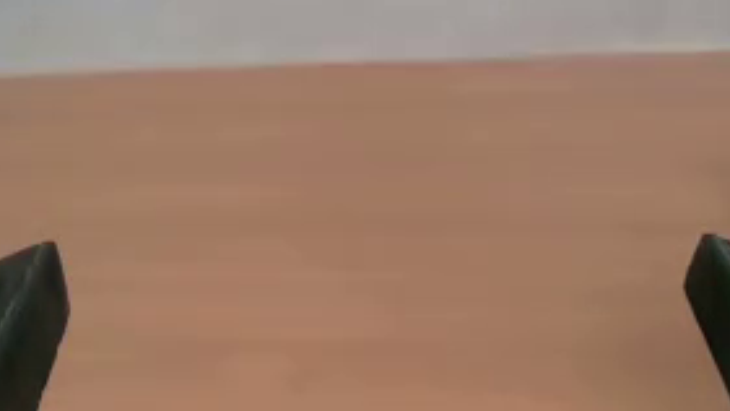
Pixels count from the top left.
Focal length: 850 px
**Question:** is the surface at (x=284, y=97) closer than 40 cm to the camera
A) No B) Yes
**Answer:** A

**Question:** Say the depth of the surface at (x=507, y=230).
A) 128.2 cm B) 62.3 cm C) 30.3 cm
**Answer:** B

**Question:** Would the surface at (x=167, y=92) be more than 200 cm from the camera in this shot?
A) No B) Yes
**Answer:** A

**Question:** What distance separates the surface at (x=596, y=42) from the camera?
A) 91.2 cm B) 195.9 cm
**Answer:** A

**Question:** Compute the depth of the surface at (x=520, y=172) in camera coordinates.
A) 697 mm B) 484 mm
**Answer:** A

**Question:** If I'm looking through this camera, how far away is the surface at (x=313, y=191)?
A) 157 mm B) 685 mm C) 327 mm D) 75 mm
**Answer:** B

